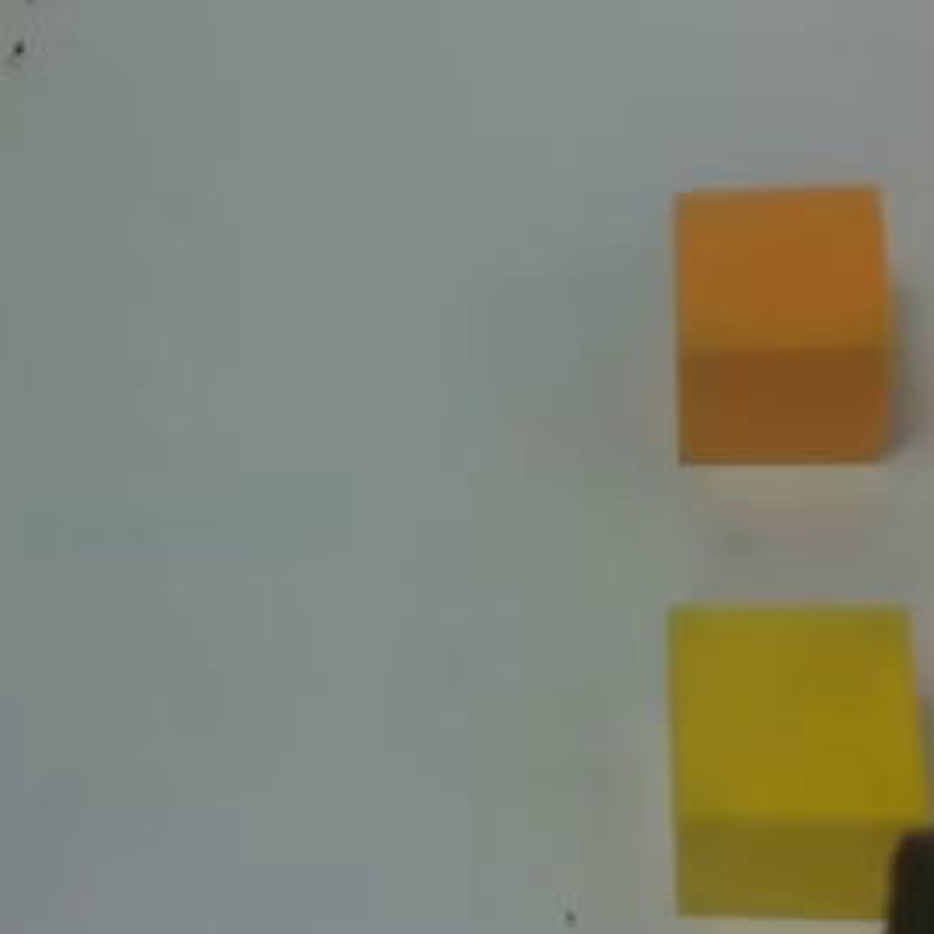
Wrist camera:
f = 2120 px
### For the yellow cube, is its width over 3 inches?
No

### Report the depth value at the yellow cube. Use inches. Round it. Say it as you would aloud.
Fourteen inches

